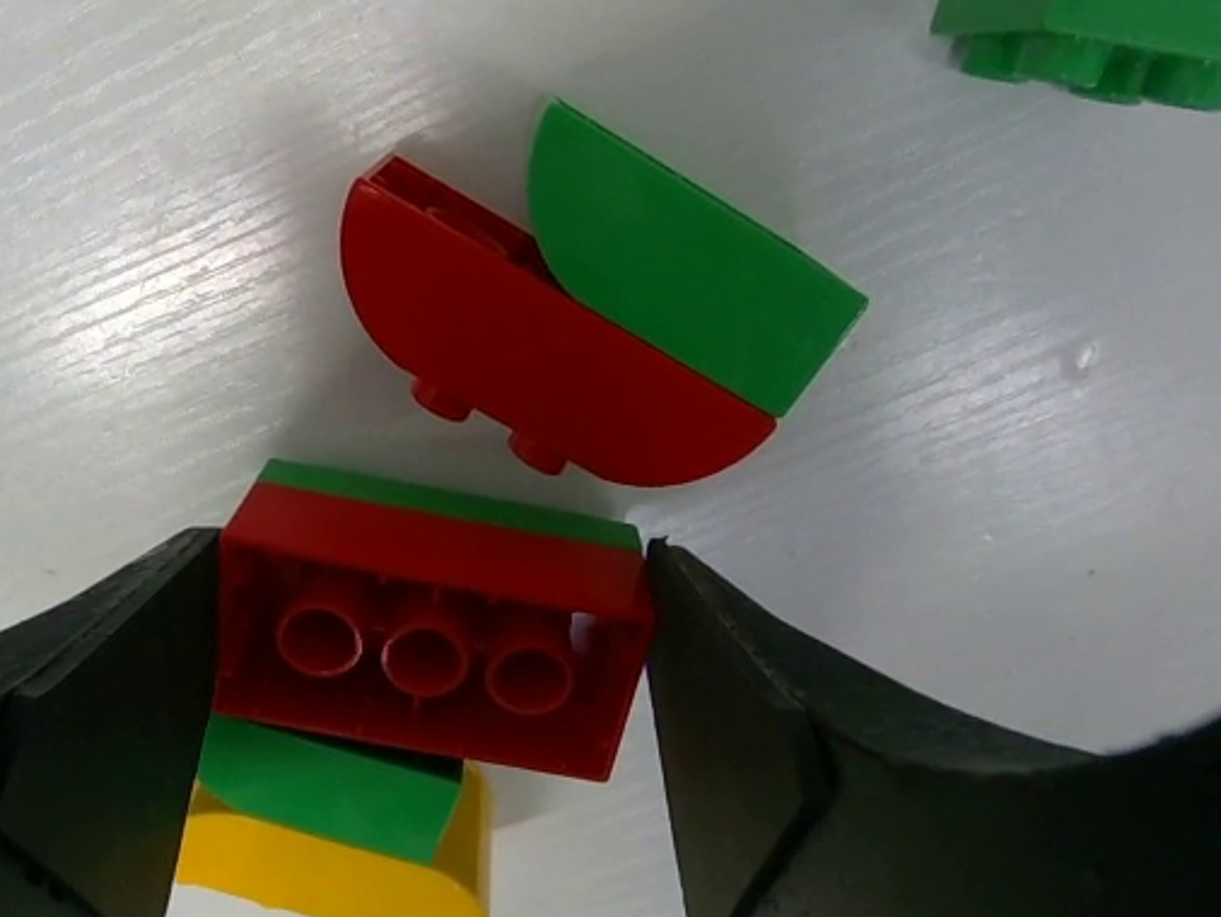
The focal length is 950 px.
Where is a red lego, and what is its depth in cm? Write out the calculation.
Pixel: (452, 288)
Edges: (343, 220), (689, 479)
Span in pixels = sqrt((689 - 343)^2 + (479 - 220)^2) = 432 px
Actual span ≈ 5.7 cm
Distance from the camera = focal length * actual span / span in pixels = 950 * 5.7 / 432 = 12.5 cm
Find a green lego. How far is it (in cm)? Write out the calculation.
Pixel: (640, 242)
Edges: (529, 175), (825, 360)
Span in pixels = sqrt((825 - 529)^2 + (360 - 175)^2) = 349 px
Actual span ≈ 4.5 cm
Distance from the camera = focal length * actual span / span in pixels = 950 * 4.5 / 349 = 12.2 cm
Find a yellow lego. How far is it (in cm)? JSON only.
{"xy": [435, 906], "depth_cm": 16.1}
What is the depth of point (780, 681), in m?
0.088
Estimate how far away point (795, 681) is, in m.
0.088
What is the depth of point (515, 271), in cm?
11.9
